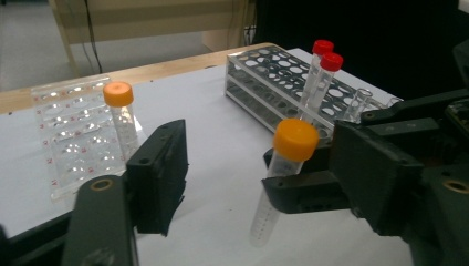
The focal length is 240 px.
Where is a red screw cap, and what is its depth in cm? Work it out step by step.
Position in the image: (331, 60)
Edge pixels: (322, 58), (341, 65)
Size in the image = √((341 − 322)² + (65 − 58)²) = 20 px
Real size ≈ 2.0 cm
Depth = focal length × real size / size in the image = 240 × 2.0 / 20 = 24.0 cm
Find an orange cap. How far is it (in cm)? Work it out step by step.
Position in the image: (296, 135)
Edge pixels: (276, 132), (315, 148)
Size in the image = √((315 − 276)² + (148 − 132)²) = 42 px
Real size ≈ 2.0 cm
Depth = focal length × real size / size in the image = 240 × 2.0 / 42 = 11.4 cm
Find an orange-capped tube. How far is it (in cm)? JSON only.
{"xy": [117, 92], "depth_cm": 17.8}
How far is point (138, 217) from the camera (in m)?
0.08
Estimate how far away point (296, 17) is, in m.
1.32
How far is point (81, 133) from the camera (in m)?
0.21
